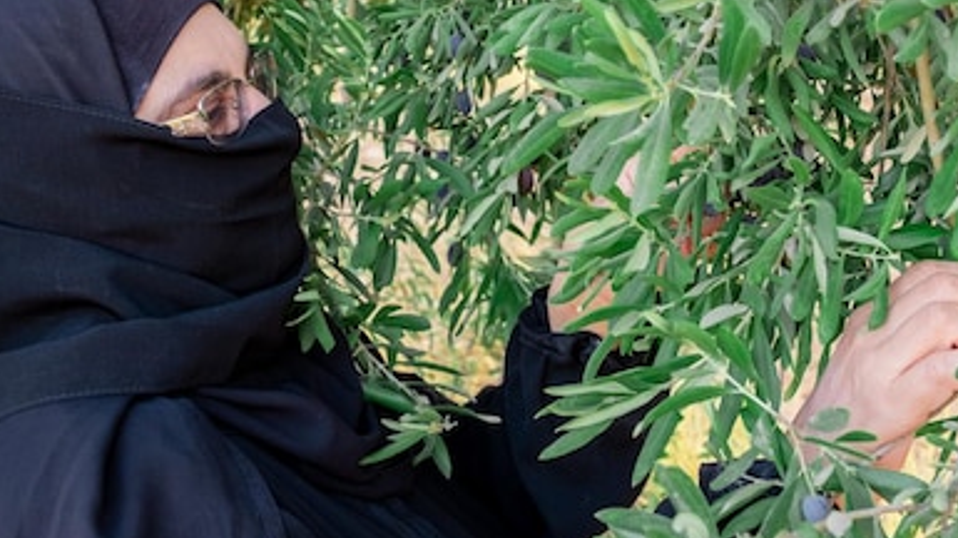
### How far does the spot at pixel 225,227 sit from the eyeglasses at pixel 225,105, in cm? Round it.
7

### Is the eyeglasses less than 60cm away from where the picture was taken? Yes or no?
no

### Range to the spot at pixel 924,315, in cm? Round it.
94

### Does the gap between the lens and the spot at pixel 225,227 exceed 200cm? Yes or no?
no

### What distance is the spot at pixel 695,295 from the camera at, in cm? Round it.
96

